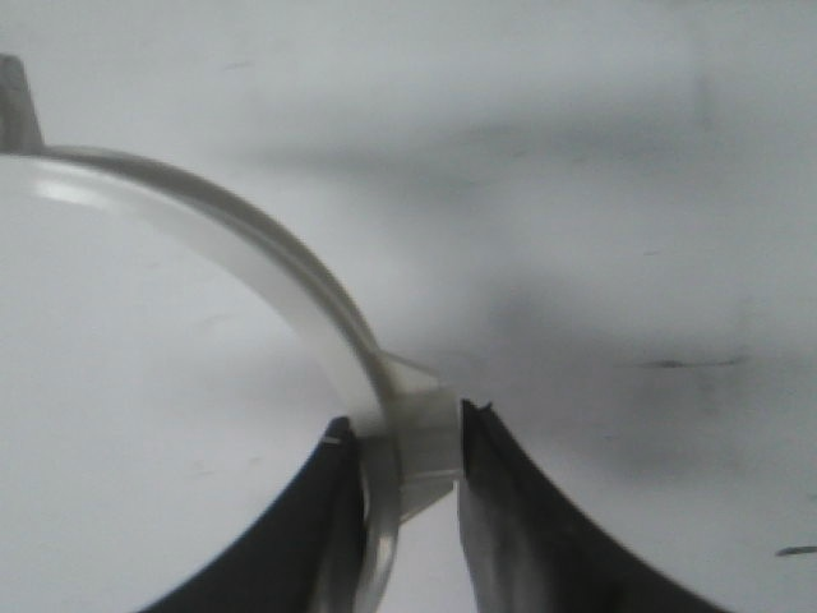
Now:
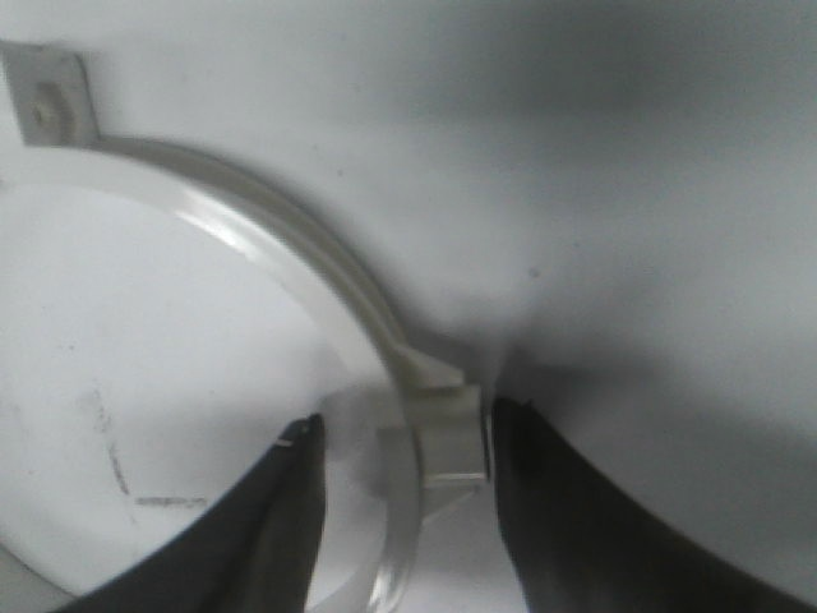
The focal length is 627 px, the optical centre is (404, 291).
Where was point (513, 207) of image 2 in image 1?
out of view
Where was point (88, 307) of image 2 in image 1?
out of view
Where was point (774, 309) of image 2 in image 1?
[94, 279]
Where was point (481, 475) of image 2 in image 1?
moved
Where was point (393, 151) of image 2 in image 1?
out of view
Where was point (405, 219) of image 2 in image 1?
out of view
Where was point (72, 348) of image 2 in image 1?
out of view
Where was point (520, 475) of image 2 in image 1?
on the gripper
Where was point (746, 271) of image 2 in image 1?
[75, 258]
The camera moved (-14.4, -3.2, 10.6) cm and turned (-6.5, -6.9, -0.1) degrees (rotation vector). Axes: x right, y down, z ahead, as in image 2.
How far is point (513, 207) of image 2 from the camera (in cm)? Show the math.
Match in image 1: out of view, so can't triangulate
Depth by eye ≈ 11.5 cm
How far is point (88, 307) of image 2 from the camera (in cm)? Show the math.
Match in image 1: out of view, so can't triangulate
Depth by eye ≈ 13.1 cm
